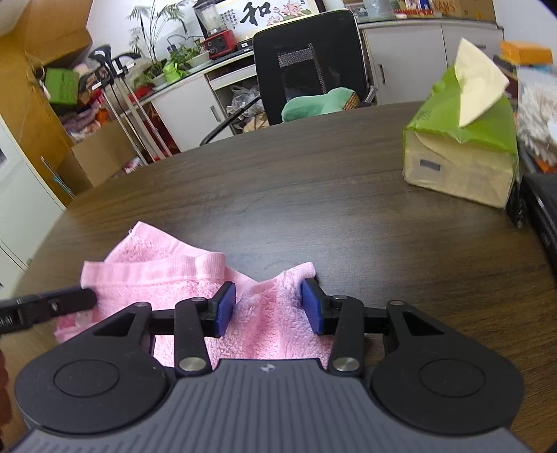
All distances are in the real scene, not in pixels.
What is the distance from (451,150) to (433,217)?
0.168 feet

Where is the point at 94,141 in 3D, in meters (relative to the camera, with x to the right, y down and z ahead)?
(-1.096, -0.542, 1.278)

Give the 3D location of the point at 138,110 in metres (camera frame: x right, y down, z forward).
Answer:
(-0.803, -0.718, 1.316)

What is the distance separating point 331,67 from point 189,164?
1.988 feet

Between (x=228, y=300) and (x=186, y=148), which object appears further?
(x=186, y=148)

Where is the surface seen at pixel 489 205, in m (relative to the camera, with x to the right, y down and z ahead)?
(0.167, -0.018, 0.145)

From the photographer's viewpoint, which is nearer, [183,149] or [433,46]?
[433,46]

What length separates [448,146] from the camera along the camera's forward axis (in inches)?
5.75

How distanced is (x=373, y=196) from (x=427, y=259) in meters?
0.07

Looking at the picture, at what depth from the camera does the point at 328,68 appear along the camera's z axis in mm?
706

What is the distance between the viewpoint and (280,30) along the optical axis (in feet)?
2.28

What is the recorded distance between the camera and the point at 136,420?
3.6 cm

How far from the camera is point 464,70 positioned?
5.79 inches

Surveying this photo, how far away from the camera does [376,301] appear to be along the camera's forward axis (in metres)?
0.14

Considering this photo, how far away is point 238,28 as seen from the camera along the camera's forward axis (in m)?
1.35

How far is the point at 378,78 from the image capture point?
104.3 cm

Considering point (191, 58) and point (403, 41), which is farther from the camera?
point (191, 58)

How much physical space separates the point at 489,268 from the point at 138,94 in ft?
6.22

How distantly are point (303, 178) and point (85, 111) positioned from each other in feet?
7.14

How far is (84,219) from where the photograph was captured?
432 mm

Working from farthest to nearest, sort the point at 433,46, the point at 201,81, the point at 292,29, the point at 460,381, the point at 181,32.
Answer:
the point at 181,32 → the point at 201,81 → the point at 433,46 → the point at 292,29 → the point at 460,381

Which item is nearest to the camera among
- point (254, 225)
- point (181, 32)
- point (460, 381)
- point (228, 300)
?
point (460, 381)

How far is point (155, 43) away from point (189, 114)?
751mm
